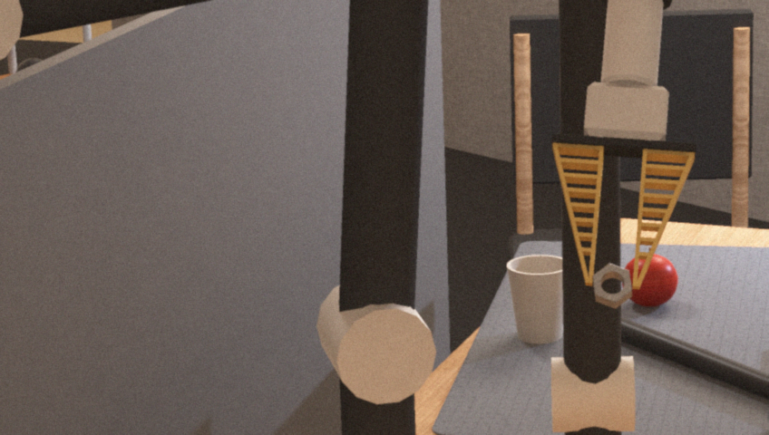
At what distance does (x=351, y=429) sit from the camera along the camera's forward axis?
2186mm

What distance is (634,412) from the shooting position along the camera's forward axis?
216.8 cm

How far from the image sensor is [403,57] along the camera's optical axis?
81.96 inches

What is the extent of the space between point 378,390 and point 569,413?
0.585ft

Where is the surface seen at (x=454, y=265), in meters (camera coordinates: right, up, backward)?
(0.164, -0.111, -5.519)

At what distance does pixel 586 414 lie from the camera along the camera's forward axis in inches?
85.47

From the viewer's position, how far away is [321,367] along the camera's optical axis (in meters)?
2.796

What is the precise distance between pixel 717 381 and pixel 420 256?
687 mm

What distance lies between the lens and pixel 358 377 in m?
2.140

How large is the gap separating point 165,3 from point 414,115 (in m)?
0.244

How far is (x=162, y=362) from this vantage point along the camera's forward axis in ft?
7.886

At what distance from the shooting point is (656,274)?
105.49 inches

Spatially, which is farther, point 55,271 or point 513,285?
point 513,285

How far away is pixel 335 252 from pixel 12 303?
74.8 cm

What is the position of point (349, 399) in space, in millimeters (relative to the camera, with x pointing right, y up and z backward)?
(-32, -168, -2178)

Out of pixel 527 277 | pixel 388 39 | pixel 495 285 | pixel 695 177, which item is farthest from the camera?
pixel 495 285

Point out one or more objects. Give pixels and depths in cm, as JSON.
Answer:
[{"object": "cup", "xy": [537, 297], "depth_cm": 258.2}]

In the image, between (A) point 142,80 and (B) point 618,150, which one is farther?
(A) point 142,80
